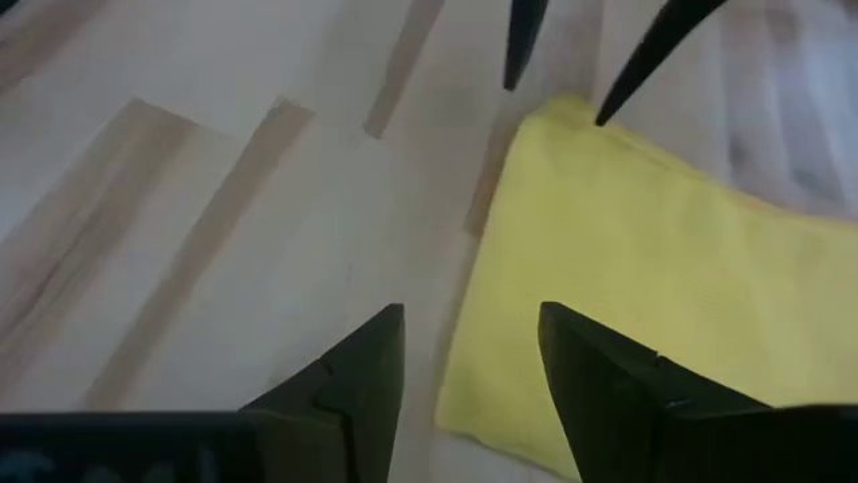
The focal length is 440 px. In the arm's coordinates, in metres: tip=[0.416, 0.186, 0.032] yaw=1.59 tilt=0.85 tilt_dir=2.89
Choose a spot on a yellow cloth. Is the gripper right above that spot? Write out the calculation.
Yellow cloth: pixel (713, 274)
Going straight down, the gripper lands at: (418, 353)
Offset right in the picture ≈ 0.140 m
Offset up in the picture ≈ 0.042 m
Picture right, in the arm's axes = (cos(yaw), sin(yaw)) = (cos(1.59), sin(1.59)) = (-0.019, 1.000)
Picture up, in the arm's axes = (-sin(yaw), cos(yaw)) = (-1.000, -0.019)
Move = offset right × picture right + offset up × picture up = 0.140 × (-0.019, 1.000) + 0.042 × (-1.000, -0.019) = (-0.045, 0.139) m
New position = tip + move = (0.416, 0.186) + (-0.045, 0.139) = (0.371, 0.325) m
Distance to move = √((-0.045)² + 0.139²) = 0.146 m
Lined up (within 0.02 m)? 0.146 ≥ 0.02, so no
